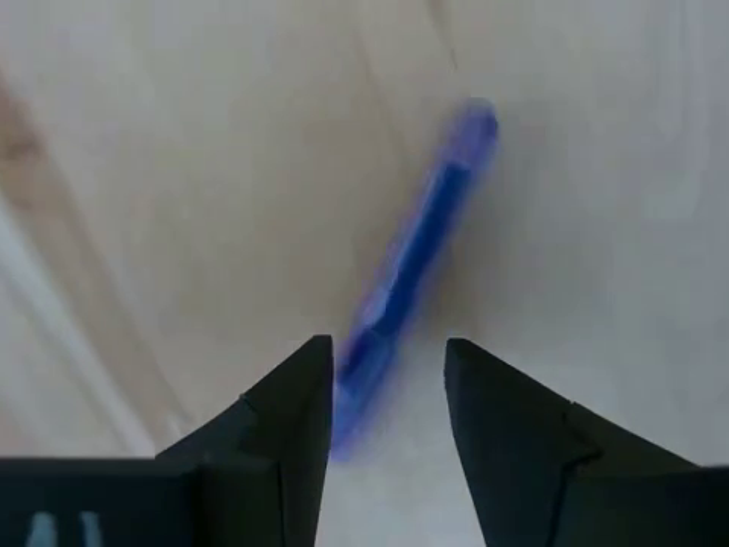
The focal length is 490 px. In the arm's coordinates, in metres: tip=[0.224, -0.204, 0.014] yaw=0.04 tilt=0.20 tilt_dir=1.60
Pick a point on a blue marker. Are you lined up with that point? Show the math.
Blue marker: pixel (404, 274)
Spot straight below the gripper: (393, 349)
Gap right in the image ≈ 0.002 m
Gap up in the image ≈ 0.019 m
Image right, in the arm's axes = (cos(yaw), sin(yaw)) = (cos(0.04), sin(0.04)) = (0.999, 0.040)
Image up, in the arm's axes = (-sin(yaw), cos(yaw)) = (-0.040, 0.999)
Move = gap right × image right + gap up × image up = 0.002 × (0.999, 0.040) + 0.019 × (-0.040, 0.999) = (0.001, 0.019) m
New position = tip + move = (0.224, -0.204) + (0.001, 0.019) = (0.225, -0.185) m
Distance to move = √(0.001² + 0.019²) = 0.019 m
Lined up (within 0.02 m)? 0.019 < 0.02, so yes
